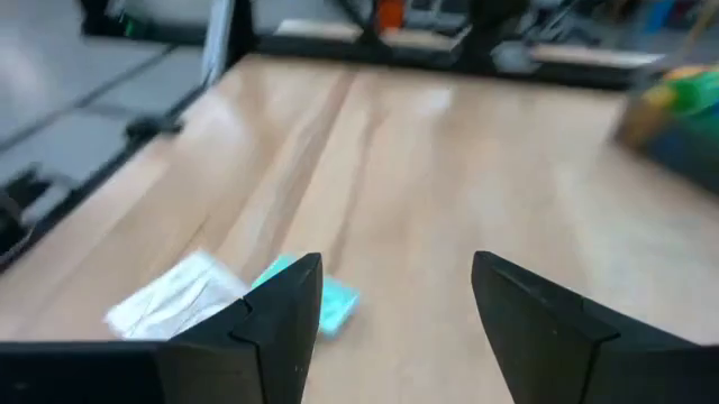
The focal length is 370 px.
1. How far in front of the end effector tip, along its axis, is the light-blue block at (340, 296)? No need to be exact. Answer in a sentence.
The approach depth from the fingertips to the light-blue block at (340, 296) is about 10 centimetres.
2. by how far is the light-blue block at (340, 296) above or below the gripper axis in the wrist cam image
No need to be exact. Answer in a sentence.
To line the gripper up with the light-blue block at (340, 296) in its own frame, it must move 8 centimetres down.
3. In which lateral direction, left or right, does the light-blue block at (340, 296) sit relative to the gripper? Answer in a sentence.
The light-blue block at (340, 296) is positioned to the gripper's left.
